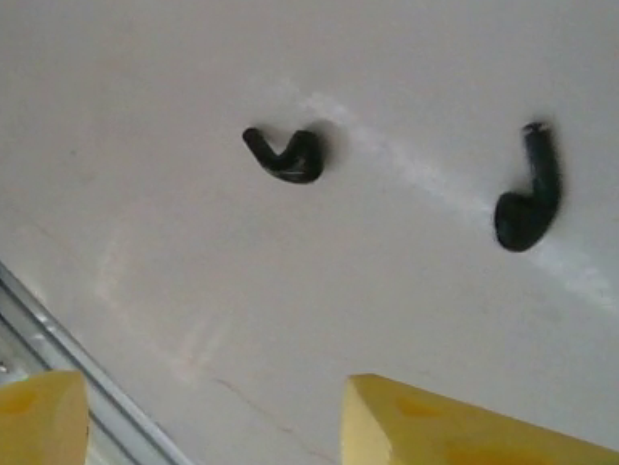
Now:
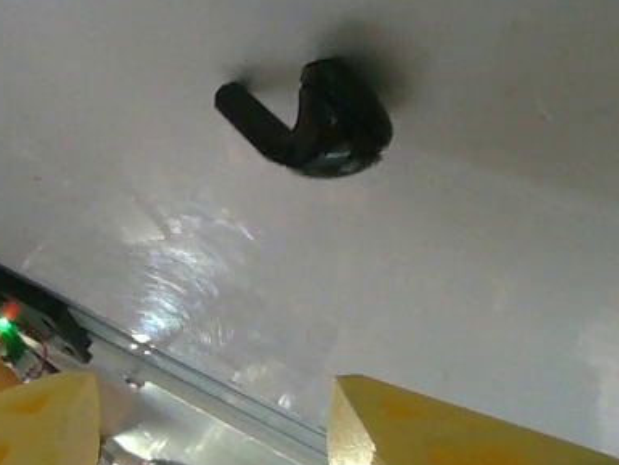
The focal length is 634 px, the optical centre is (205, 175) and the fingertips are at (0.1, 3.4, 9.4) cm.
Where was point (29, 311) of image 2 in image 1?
out of view
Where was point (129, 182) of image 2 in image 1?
[145, 174]
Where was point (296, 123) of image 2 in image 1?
[282, 153]
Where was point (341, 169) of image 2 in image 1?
[295, 180]
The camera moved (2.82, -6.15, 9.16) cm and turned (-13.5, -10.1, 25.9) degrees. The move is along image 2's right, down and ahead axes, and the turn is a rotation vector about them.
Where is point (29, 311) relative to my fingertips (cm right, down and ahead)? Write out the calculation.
Same point in image 1: out of view, so can't triangulate
Estimated depth: about 33.4 cm
Right of the camera = (x - centre x) * depth / focal length = (29 - 205) * 33.4 / 634 = -9.3 cm
Down from the camera = (y - centre y) * depth / focal length = (311 - 175) * 33.4 / 634 = 7.2 cm
Offset = (right, down, depth) - fingertips = (-9.3, 7.2, 33.4) - (0.1, 3.4, 9.4) = (-9.4, 3.8, 24.0) cm
Would the fingertips close on that exact spot? no
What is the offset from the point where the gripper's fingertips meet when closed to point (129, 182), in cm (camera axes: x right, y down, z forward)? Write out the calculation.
Same point in image 1: (145, 174)
Lens distortion: small
Without the rotation = (145, 174) rotated by (13.5, 10.1, -25.9) degrees = (225, 29)
Parallax in y = 29 - 182 = -153 px
Pixels from centre = 29 - 175 = -146 px
Depth = (focal length * move down - pixels from centre * move ahead) / parallax = (634 * (-6.15) - (-146) * 9.16) / (-153) = (-3899.1 - (-1337.36)) / (-153) = -2561.74 / (-153) = 16.7 cm
Right of the camera = (x - centre x) * depth / focal length = (129 - 205) * 16.7 / 634 = -2.0 cm
Down from the camera = (y - centre y) * depth / focal length = (182 - 175) * 16.7 / 634 = 0.2 cm
Offset = (right, down, depth) - fingertips = (-2.0, 0.2, 16.7) - (0.1, 3.4, 9.4) = (-2.1, -3.2, 7.3) cm
Would the fingertips close on that exact spot? no
